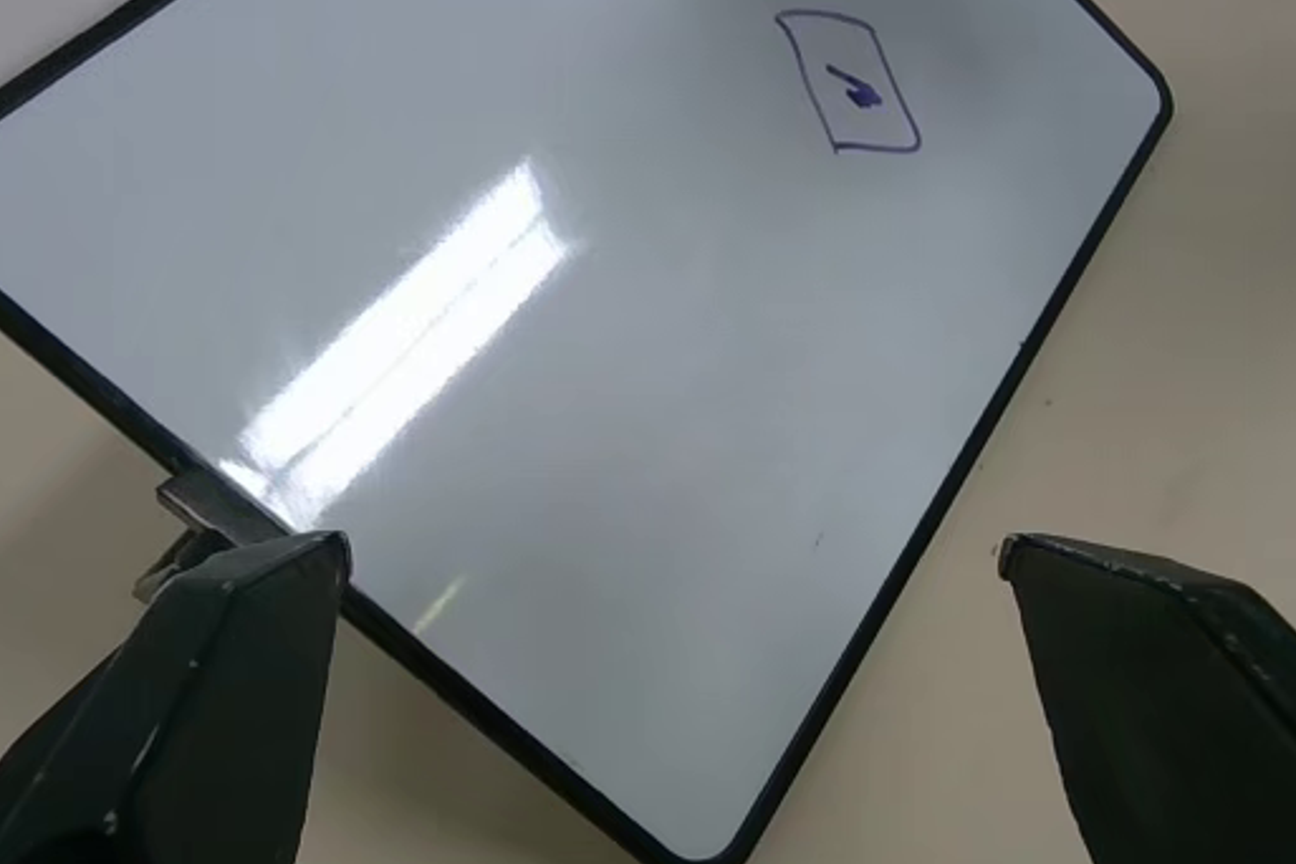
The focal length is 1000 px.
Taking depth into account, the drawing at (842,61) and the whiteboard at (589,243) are 4 inches apart.
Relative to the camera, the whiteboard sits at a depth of 8 inches.
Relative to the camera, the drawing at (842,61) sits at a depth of 10 inches.
